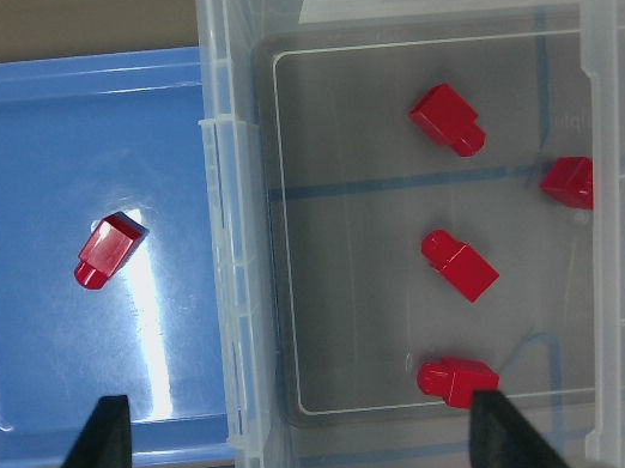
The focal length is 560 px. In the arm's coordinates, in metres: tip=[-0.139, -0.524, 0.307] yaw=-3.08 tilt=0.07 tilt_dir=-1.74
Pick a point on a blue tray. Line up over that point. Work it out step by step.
Blue tray: at (30, 151)
Where the gripper would land: (265, 258)
Error right in the picture ≈ -0.193 m
Error up in the picture ≈ 0.093 m
Picture right, in the arm's axes = (cos(yaw), sin(yaw)) = (cos(-3.08), sin(-3.08)) = (-0.998, -0.062)
Picture up, in the arm's axes = (-sin(yaw), cos(yaw)) = (0.062, -0.998)
Move = error right × picture right + error up × picture up = -0.193 × (-0.998, -0.062) + 0.093 × (0.062, -0.998) = (0.198, -0.081) m
Goal = tip + move = (-0.139, -0.524) + (0.198, -0.081) = (0.059, -0.605) m
Distance to move = √(0.198² + (-0.081)²) = 0.214 m
Already lined up (within 0.02 m)? 0.214 ≥ 0.02, so no
